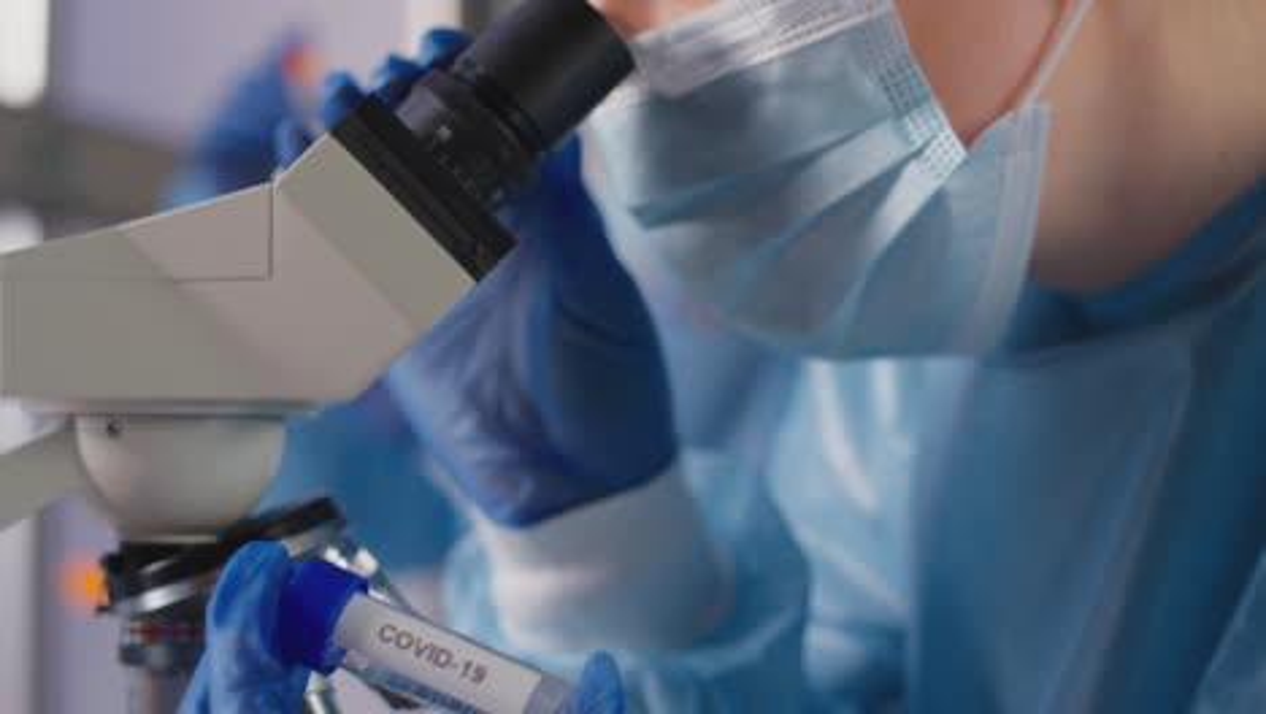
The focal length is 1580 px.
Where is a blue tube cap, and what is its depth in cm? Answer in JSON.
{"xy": [315, 615], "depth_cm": 29.7}
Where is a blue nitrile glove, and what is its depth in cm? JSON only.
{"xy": [534, 347], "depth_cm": 41.9}
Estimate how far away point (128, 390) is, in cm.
30.2
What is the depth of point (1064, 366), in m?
0.447
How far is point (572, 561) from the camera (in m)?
0.427
